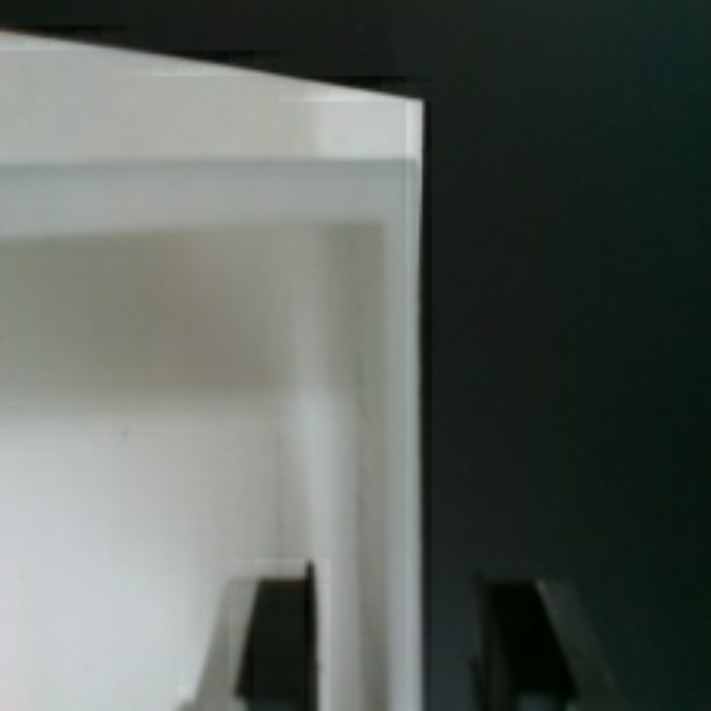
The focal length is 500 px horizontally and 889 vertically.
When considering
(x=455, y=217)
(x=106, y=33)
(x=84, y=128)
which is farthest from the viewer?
(x=455, y=217)

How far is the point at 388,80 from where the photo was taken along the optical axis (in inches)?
6.98

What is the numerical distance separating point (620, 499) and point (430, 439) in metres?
0.083

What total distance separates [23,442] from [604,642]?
0.719 ft

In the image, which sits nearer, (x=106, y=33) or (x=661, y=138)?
(x=106, y=33)

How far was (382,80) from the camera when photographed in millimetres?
177

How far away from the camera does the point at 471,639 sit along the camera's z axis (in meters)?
0.196

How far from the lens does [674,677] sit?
8.46 inches

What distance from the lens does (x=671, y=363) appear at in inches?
8.07

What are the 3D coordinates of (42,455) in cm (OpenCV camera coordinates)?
(-10.2, 1.9, 16.1)

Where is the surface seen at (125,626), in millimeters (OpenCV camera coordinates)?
(-79, 52, 169)

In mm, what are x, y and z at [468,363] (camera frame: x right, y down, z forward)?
(41, 3, 189)

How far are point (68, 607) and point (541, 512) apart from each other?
171mm

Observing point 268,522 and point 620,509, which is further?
point 620,509

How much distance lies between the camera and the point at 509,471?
0.195 metres

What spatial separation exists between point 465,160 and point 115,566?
145mm

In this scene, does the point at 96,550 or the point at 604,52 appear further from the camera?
the point at 604,52

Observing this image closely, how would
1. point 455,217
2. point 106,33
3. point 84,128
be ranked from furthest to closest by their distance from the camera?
1. point 455,217
2. point 106,33
3. point 84,128

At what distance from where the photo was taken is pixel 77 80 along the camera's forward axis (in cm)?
13.5

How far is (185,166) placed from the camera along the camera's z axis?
0.141m

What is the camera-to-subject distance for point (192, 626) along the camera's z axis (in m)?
0.172

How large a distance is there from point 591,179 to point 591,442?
0.191ft

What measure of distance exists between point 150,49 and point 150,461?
0.248 ft
